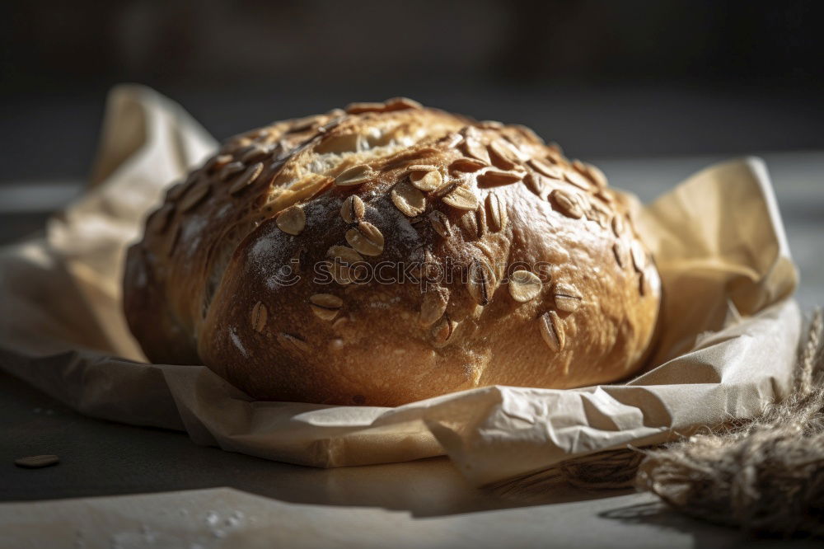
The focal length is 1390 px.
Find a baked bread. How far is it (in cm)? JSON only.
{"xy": [391, 263], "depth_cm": 45.7}
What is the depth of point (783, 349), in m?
0.492
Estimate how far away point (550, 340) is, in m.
0.468
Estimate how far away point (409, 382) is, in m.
0.456
